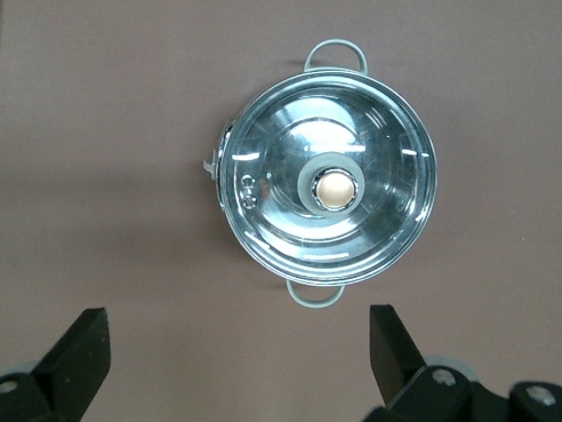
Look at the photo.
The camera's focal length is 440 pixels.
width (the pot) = 26.6cm
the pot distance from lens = 48.0cm
